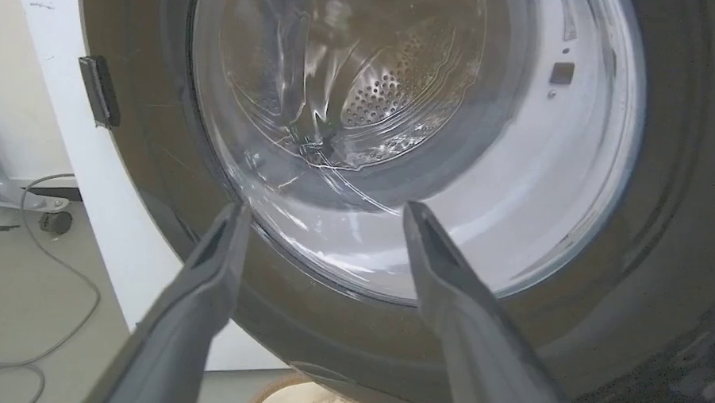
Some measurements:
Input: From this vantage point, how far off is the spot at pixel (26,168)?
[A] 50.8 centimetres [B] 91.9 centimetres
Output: [B]
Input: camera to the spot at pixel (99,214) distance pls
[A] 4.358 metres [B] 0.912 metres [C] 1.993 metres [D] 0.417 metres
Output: [D]
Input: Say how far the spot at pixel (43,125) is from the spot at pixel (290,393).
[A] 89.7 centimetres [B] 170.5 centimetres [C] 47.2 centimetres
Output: [A]
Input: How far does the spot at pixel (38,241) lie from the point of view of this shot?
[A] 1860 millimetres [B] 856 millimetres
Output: [B]
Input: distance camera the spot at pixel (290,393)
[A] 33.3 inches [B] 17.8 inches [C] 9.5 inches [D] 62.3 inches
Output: [B]
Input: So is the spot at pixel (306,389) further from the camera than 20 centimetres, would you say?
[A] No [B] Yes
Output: [B]
